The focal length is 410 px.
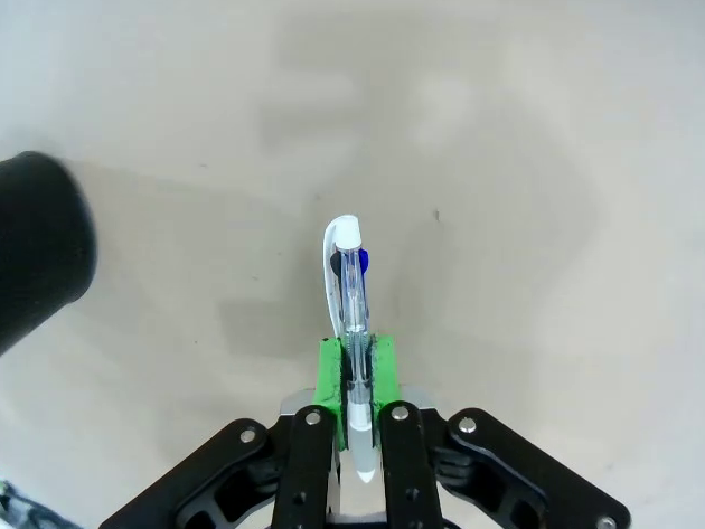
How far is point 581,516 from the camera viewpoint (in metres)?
0.062

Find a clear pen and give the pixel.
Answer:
(350, 287)

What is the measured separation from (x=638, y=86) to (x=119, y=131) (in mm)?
203

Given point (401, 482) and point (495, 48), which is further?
point (495, 48)

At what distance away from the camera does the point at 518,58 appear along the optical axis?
11.9 centimetres

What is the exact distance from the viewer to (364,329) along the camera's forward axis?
0.438ft

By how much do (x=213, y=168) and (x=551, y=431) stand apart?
0.657ft

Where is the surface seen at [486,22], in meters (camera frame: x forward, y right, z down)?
(0.115, 0.045, -0.082)

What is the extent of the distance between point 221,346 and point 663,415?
24.5 cm

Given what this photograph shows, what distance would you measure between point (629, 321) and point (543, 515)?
0.410 ft

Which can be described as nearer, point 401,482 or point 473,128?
point 401,482

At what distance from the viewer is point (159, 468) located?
0.211 metres

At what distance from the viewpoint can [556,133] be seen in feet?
0.420

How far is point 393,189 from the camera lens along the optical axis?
141mm

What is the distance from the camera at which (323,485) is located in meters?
0.078

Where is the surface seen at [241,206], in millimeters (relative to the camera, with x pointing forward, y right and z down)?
(147, -42, -22)

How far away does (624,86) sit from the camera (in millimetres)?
117

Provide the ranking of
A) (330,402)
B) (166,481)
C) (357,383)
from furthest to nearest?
1. (357,383)
2. (330,402)
3. (166,481)
